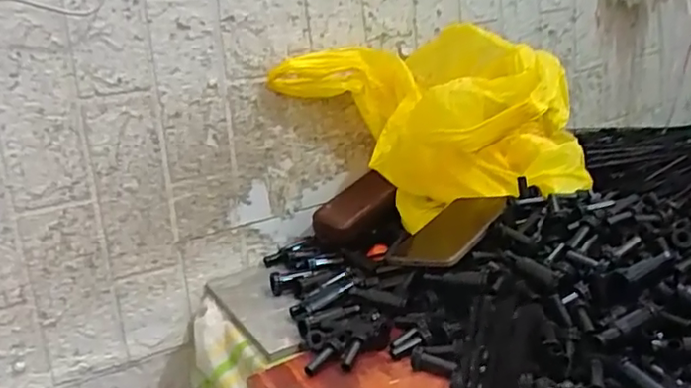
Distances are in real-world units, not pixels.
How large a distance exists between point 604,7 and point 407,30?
15.49 inches

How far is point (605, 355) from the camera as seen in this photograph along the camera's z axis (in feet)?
1.52

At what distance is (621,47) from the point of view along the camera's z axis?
3.355 ft

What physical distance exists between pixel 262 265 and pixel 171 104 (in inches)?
8.98

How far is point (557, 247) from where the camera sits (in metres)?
0.57

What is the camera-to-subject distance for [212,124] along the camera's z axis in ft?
2.27

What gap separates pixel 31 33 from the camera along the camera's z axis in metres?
0.59

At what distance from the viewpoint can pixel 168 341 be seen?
2.377 ft

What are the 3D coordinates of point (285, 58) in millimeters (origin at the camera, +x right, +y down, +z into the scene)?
(-69, -156, 699)

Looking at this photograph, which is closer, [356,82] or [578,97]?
[356,82]

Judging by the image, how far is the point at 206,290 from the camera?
72.9cm

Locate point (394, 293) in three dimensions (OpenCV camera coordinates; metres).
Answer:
(0.049, 0.099, 0.605)

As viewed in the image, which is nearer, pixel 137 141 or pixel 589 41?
pixel 137 141

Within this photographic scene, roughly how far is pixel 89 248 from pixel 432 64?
445 millimetres

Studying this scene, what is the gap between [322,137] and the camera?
0.77 metres

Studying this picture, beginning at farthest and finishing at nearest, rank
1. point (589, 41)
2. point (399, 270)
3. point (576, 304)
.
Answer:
point (589, 41) > point (399, 270) > point (576, 304)

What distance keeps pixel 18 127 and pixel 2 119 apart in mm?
15

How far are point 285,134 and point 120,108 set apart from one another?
0.631 ft

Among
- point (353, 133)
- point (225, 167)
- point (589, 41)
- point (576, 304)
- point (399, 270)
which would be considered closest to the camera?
point (576, 304)

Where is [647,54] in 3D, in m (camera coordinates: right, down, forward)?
(0.531, -0.244, 1.065)

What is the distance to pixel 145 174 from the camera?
26.31 inches

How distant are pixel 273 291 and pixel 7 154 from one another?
30.4 centimetres

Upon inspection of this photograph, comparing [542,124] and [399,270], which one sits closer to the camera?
[542,124]
